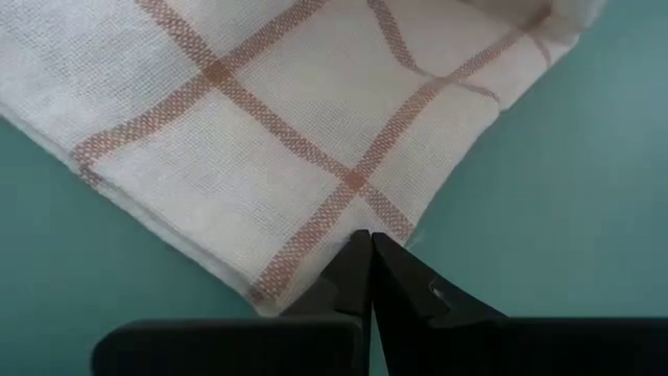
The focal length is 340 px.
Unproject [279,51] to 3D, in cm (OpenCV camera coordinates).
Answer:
(-1.9, -4.6, 11.2)

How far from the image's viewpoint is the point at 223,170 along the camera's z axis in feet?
0.34

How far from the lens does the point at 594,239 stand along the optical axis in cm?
13.2

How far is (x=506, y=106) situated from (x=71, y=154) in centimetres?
14.6

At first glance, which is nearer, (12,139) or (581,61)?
(12,139)

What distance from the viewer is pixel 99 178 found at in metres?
0.10

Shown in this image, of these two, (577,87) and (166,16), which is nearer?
(166,16)

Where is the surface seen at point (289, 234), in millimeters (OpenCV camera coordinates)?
(-14, 13, 103)

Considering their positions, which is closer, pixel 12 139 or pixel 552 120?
pixel 12 139

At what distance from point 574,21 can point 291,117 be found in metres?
0.12

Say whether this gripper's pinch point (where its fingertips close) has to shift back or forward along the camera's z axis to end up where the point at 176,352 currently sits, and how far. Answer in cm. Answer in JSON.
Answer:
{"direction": "back", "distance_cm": 7.3}

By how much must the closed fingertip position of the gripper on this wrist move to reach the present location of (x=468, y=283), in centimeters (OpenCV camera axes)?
(3.6, 1.3, 0.8)

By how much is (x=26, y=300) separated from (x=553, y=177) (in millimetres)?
180

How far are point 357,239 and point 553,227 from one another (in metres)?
0.08

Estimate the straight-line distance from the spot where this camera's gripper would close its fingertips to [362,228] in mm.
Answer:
7

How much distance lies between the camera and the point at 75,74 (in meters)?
0.10

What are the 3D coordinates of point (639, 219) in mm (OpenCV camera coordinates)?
(124, 12, 137)

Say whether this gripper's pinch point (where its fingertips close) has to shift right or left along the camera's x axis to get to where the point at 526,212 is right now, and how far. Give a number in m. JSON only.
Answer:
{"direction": "right", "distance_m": 0.062}

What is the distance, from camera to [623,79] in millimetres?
148

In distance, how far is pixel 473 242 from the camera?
121 mm

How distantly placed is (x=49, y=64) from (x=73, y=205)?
4.0 centimetres

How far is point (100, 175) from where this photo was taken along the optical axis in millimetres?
95

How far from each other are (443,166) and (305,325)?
0.314 feet

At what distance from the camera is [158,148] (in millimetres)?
100

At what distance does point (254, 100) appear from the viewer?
0.11 m
